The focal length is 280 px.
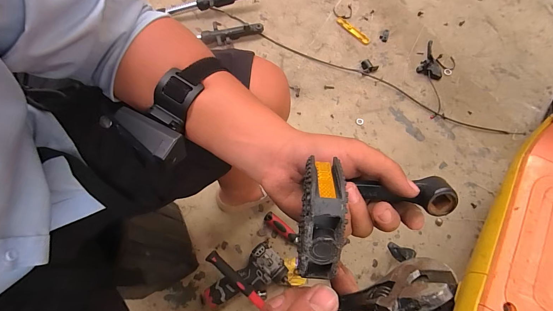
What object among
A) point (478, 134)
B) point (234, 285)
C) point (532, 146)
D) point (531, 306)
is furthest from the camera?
point (478, 134)

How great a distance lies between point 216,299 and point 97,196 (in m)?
0.48

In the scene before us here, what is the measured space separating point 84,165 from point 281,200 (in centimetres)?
25.5

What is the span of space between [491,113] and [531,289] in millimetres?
673

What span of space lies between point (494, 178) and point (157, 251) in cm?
97.8

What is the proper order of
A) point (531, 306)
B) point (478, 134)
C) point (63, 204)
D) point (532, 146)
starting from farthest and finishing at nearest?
1. point (478, 134)
2. point (532, 146)
3. point (531, 306)
4. point (63, 204)

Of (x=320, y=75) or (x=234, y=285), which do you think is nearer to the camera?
(x=234, y=285)

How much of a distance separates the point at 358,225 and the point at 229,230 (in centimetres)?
66.5

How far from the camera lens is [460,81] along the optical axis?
97.7 cm

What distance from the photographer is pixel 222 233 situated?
0.83 m

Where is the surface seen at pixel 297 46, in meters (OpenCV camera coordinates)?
(0.081, -0.408, 1.036)

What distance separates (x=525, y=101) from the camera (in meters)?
0.94

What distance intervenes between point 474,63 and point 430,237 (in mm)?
684

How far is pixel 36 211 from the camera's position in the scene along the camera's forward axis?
0.29 metres

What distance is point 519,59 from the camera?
1.01 meters

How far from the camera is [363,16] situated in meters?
1.08

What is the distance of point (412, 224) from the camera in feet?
0.72

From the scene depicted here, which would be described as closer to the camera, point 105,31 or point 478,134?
point 105,31

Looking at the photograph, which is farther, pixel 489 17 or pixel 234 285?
pixel 489 17

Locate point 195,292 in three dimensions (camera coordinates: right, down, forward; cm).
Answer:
(-22.4, 38.2, 78.6)

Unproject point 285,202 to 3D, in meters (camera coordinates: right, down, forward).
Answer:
(0.008, 0.042, 0.247)

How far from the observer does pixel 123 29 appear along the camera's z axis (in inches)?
10.74

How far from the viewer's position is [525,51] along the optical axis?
1025 mm
